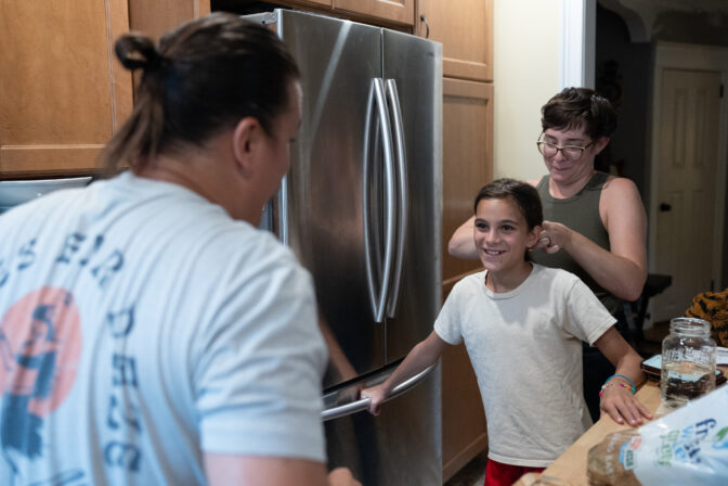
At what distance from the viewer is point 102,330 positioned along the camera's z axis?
0.60 m

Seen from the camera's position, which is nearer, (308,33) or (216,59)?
(216,59)

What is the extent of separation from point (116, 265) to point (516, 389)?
1.12 meters

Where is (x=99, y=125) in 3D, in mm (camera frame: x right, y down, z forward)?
(-629, -279, 1633)

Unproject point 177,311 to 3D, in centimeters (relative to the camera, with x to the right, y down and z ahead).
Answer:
(-16, 6, 57)

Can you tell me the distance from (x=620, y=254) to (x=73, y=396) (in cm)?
138

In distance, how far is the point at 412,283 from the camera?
7.38ft

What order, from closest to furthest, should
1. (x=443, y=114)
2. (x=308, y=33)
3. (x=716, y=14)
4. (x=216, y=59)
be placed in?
(x=216, y=59) → (x=308, y=33) → (x=443, y=114) → (x=716, y=14)

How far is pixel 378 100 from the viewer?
6.50 feet

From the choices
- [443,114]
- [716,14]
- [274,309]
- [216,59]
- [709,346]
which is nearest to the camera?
[274,309]

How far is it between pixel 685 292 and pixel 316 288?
14.5ft

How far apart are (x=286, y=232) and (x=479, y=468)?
175 cm

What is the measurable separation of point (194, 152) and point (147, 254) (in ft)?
0.44

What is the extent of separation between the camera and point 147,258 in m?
0.61

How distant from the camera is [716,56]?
532 cm

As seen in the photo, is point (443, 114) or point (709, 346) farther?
point (443, 114)

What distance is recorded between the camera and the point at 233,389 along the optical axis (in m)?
0.54

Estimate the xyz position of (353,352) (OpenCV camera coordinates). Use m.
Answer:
(-0.03, 0.32, 2.01)

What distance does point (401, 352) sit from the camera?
87.0 inches

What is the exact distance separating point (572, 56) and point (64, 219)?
260cm

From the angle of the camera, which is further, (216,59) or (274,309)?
(216,59)

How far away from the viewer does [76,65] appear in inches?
62.0

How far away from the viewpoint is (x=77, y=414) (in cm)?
61
